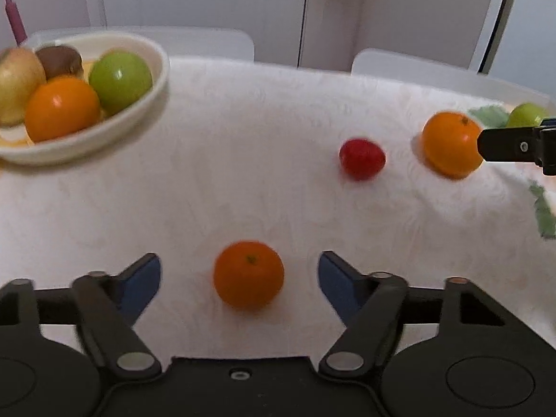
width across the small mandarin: 0.036 meters
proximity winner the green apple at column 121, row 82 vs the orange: the orange
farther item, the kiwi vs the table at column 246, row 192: the kiwi
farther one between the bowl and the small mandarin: the bowl
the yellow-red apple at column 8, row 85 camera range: 0.246 meters
